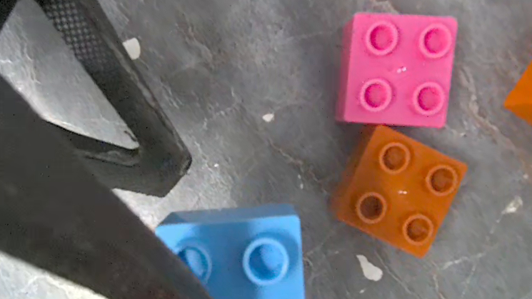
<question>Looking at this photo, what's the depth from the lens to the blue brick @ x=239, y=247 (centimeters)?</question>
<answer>The blue brick @ x=239, y=247 sits about 10.3 cm away.</answer>
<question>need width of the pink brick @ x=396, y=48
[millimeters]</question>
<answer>34 mm</answer>
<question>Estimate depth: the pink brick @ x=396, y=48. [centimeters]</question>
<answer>15.0 cm.</answer>
